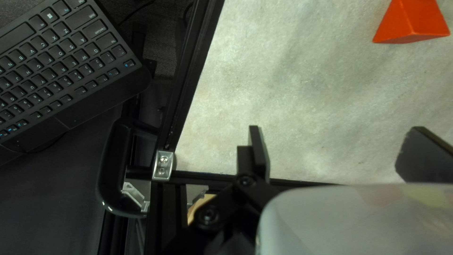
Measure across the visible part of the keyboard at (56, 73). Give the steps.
Real size ≈ 15.9 cm
Edge pixels: (25, 13), (77, 114)
Size in the image = √((77 - 25)² + (114 - 13)²) = 114 px
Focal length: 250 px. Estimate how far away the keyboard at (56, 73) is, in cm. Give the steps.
Distance = focal length · real size / size in the image = 250 · 15.9 / 114 = 34.9 cm
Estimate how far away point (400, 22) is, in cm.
21.1
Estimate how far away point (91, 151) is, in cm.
70.4
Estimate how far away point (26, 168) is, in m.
0.63
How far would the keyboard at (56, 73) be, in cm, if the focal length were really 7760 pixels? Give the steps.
Distance = focal length · real size / size in the image = 7760 · 15.9 / 114 = 1082.3 cm
